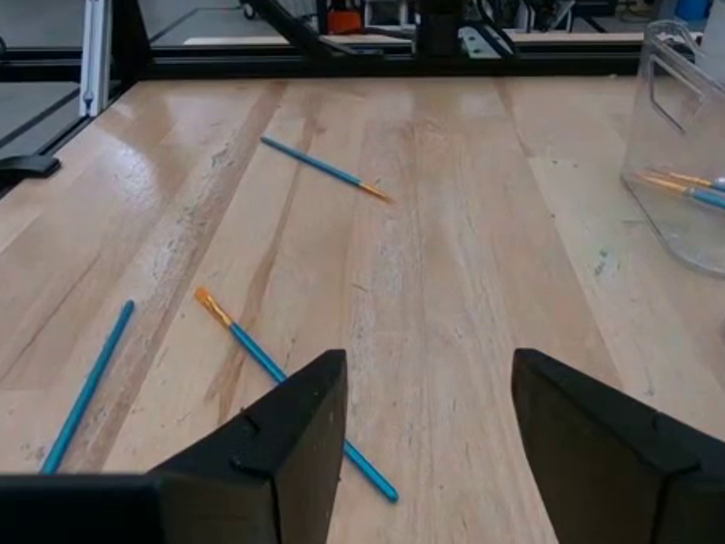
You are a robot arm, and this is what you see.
Looking at this photo, what's the depth of point (480, 295)? [centimeters] Round it. Leave out the unit.
30

distance camera point (467, 434)
[centimeters] Round it. Leave out the unit.
23

Find the depth of point (579, 235). [centimeters] Round it. Leave out the unit.
34

